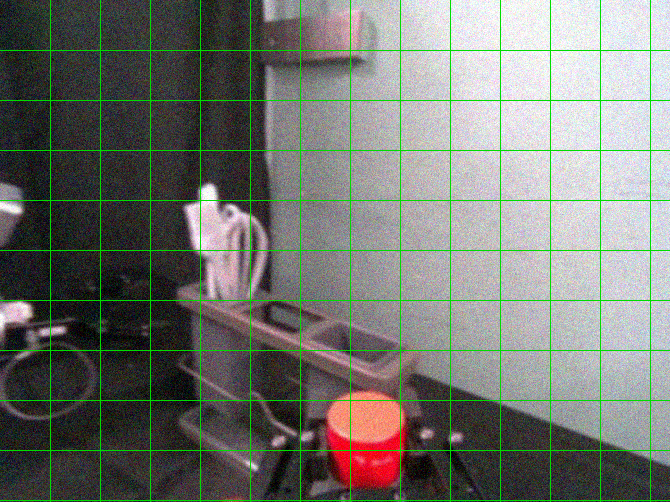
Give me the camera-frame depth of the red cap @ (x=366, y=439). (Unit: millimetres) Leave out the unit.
124
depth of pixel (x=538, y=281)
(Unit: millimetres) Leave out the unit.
750
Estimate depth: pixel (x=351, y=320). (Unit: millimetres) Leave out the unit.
993
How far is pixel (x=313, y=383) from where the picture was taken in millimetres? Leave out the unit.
324
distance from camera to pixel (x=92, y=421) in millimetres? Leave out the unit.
443
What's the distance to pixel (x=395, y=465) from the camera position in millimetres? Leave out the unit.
130
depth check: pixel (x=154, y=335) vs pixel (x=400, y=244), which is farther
pixel (x=400, y=244)
